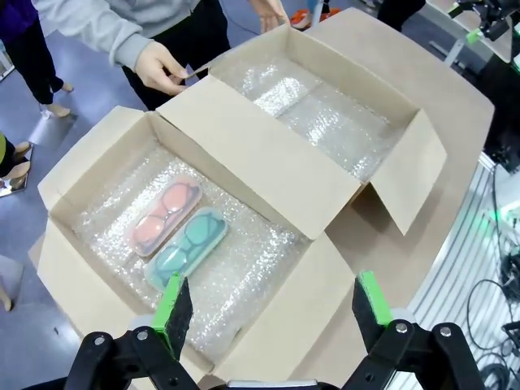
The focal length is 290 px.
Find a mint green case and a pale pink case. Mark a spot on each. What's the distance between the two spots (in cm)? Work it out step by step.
Mint green case: pixel (186, 248), depth: about 45.0 cm
Pale pink case: pixel (165, 218), depth: about 50.6 cm
Gap in the image plane: about 6.8 cm
Depth gap = 50.6 - 45.0 = 5.6 cm
Straight-line distance = sqrt(gap in the image plane^2 + depth gap^2) = sqrt(6.8^2 + 5.6^2) = 8.8 cm
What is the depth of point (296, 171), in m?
0.457
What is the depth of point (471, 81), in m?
2.123
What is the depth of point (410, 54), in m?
0.763
